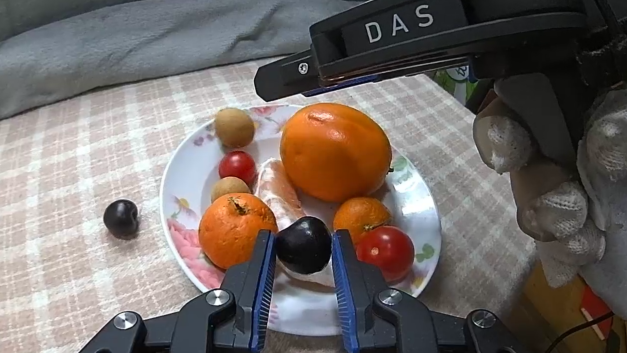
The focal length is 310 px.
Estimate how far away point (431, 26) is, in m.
0.067
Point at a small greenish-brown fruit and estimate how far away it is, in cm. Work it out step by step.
Location: (230, 185)
Edge pixels: (211, 191), (245, 183)
Span in the image = sqrt((245 - 211)**2 + (191 - 183)**2) = 35 px
True span ~ 2.1 cm
Distance from the camera = focal length * true span / span in the image = 310 * 2.1 / 35 = 18.6 cm
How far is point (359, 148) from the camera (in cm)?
18.3
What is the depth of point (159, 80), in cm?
29.4
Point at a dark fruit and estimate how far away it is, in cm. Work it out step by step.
Location: (302, 246)
Edge pixels: (283, 263), (328, 232)
Span in the image = sqrt((328 - 283)**2 + (263 - 232)**2) = 55 px
True span ~ 2.4 cm
Distance from the camera = focal length * true span / span in the image = 310 * 2.4 / 55 = 13.5 cm
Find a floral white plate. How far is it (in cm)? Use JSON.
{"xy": [302, 309], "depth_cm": 14.0}
